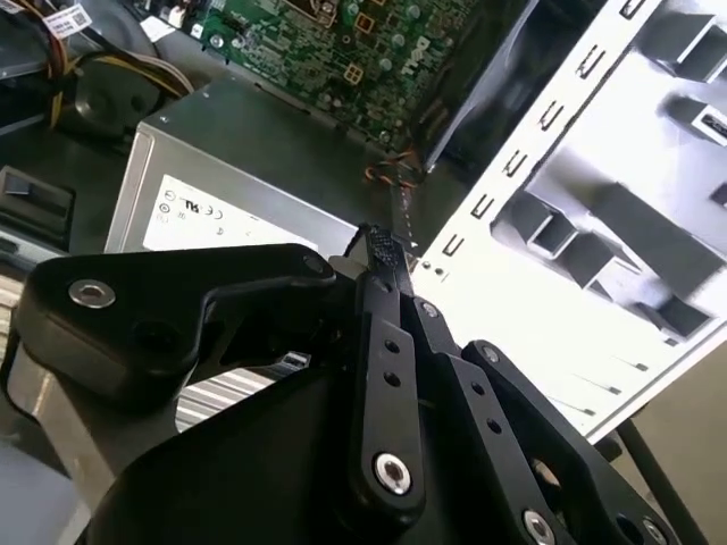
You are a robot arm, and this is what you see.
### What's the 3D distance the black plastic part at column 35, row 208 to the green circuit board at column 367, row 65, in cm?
about 22 cm

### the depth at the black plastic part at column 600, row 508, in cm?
about 8 cm

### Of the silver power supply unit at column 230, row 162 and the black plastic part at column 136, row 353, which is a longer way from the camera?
the silver power supply unit

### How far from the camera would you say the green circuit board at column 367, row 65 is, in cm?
about 31 cm

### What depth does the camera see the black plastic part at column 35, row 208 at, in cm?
about 22 cm

